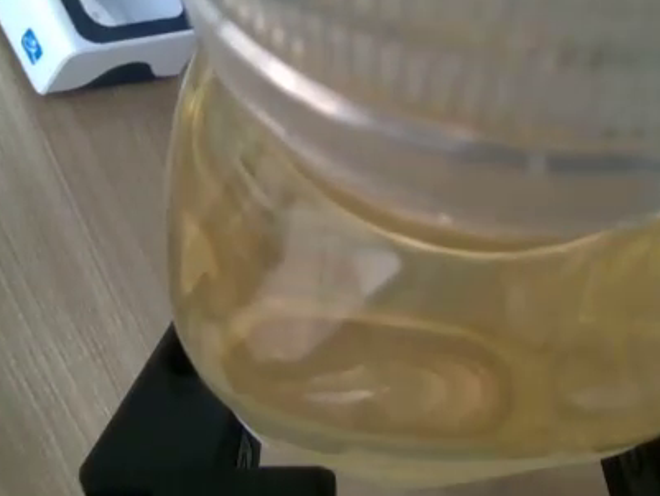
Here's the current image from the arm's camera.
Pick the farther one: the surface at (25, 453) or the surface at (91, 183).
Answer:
The surface at (91, 183), it's more distant.
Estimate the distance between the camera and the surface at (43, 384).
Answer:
It's about 0.334 m away.
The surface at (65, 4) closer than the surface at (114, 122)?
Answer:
yes
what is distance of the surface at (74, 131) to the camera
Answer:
About 0.388 m.
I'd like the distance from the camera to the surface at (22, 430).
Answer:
Roughly 0.321 m from the viewpoint.
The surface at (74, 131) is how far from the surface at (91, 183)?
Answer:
Approximately 0.040 m.
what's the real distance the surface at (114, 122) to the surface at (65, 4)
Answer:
Around 0.089 m, point to point.
